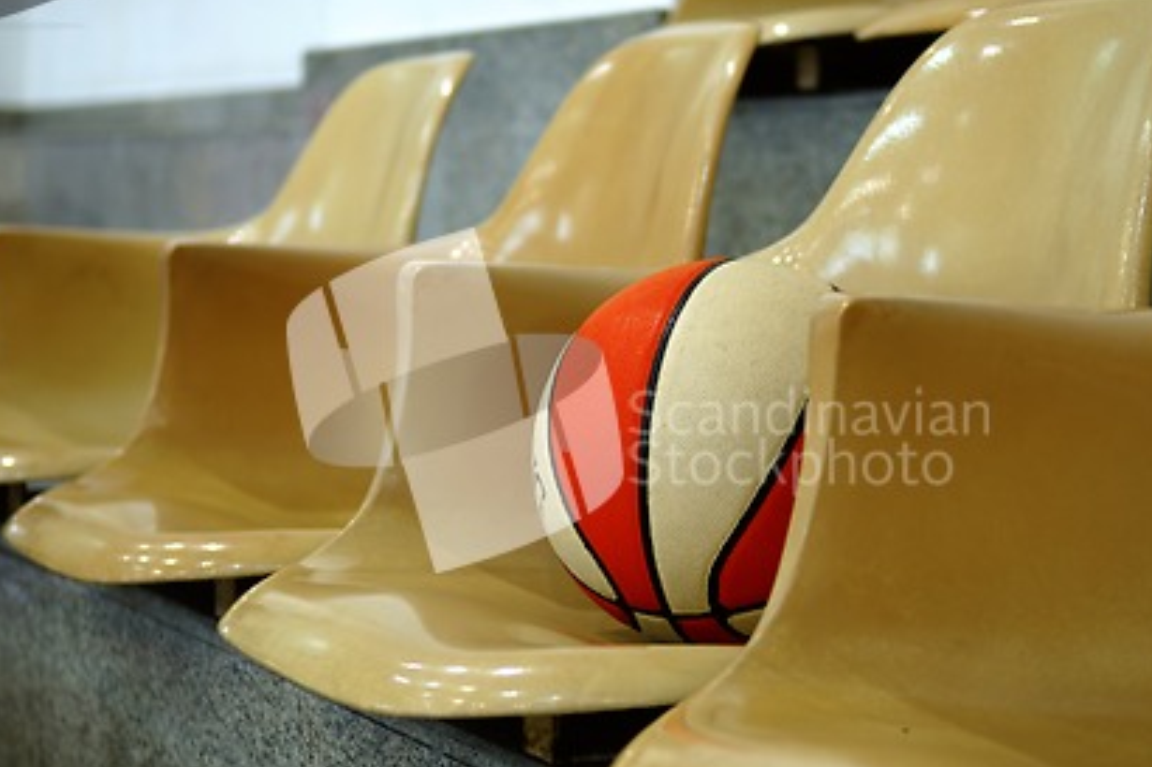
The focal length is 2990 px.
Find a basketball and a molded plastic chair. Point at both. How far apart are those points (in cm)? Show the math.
Basketball: pixel (678, 445), depth ≈ 179.4 cm
Molded plastic chair: pixel (869, 245), depth ≈ 205.8 cm
Gap in the image plane ≈ 19.0 cm
Depth gap = 205.8 − 179.4 = 26.4 cm
Total distance = √(gap in the image plane² + depth gap²) = √(19.0² + 26.4²) = 32.5 cm
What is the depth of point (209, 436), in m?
2.40
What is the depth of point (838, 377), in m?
1.58
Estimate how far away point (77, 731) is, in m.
2.44
